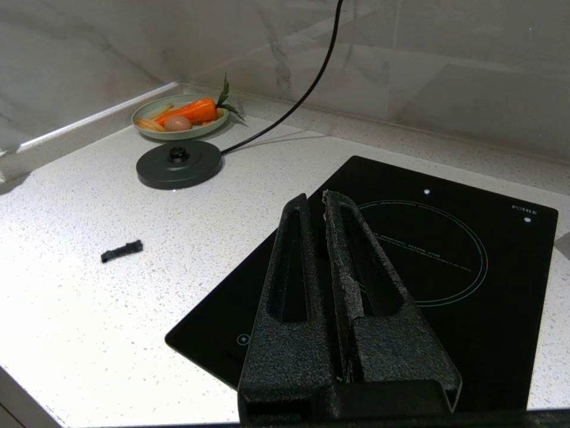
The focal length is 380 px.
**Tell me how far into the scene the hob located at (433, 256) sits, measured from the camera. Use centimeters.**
45.1 centimeters.

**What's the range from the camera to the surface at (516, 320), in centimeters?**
37.6 centimeters.

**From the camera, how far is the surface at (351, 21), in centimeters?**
59.8 centimeters.

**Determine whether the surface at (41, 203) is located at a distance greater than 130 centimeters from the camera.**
Nope.

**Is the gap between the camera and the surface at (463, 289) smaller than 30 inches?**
Yep.

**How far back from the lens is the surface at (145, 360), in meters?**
0.365 meters.

